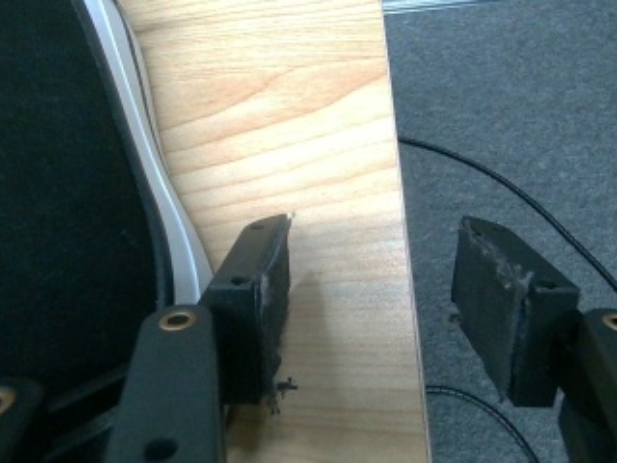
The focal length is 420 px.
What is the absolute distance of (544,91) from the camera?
3.008 feet

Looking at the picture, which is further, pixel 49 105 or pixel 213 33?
pixel 213 33

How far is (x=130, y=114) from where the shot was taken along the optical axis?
0.111 meters

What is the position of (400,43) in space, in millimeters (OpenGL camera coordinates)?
(240, 491, -1080)

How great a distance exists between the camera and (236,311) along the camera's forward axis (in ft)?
0.230

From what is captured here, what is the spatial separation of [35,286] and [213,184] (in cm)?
5.8

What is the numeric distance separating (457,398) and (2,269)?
744mm

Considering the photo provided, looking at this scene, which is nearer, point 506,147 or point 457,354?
point 457,354

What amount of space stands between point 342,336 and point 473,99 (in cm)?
97.6

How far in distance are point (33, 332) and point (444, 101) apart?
1000 mm

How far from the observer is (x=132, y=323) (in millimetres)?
82

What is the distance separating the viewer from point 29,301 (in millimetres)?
91

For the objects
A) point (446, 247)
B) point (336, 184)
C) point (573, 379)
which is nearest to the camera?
point (573, 379)

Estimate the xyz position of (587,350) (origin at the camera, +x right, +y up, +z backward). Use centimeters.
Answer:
(4.2, -1.8, -6.0)

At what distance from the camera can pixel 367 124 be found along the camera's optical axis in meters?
0.136

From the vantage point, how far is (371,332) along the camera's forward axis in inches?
4.05

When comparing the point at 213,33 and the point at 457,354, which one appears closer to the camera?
the point at 213,33

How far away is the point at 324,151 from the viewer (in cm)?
13.4

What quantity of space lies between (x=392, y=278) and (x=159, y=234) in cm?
6.1

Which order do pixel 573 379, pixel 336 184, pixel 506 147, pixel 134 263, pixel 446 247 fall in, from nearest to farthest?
pixel 573 379 → pixel 134 263 → pixel 336 184 → pixel 446 247 → pixel 506 147

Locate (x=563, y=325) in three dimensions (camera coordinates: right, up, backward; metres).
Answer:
(0.043, -0.016, -0.068)

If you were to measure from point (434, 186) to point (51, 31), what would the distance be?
0.810 m

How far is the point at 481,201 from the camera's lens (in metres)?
0.817
